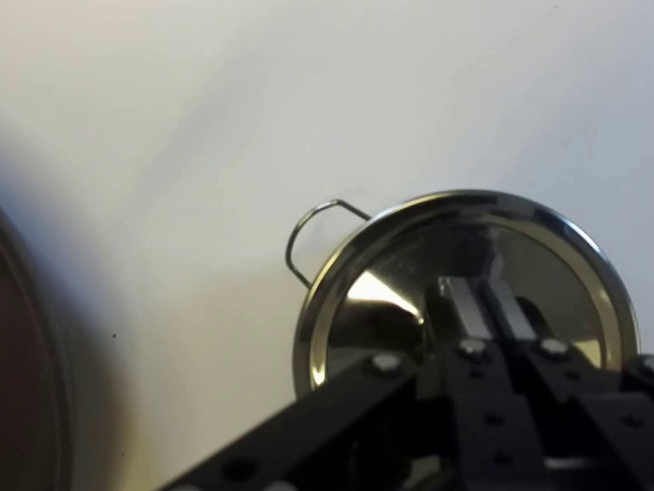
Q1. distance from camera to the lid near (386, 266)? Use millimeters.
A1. 202 mm

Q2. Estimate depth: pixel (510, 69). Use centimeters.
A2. 26.6 cm

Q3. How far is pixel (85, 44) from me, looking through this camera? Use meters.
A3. 0.287 m

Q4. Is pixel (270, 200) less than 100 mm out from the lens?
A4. No

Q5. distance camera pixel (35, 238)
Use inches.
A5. 11.8 in

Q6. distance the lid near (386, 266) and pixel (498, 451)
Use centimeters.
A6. 11.6 cm

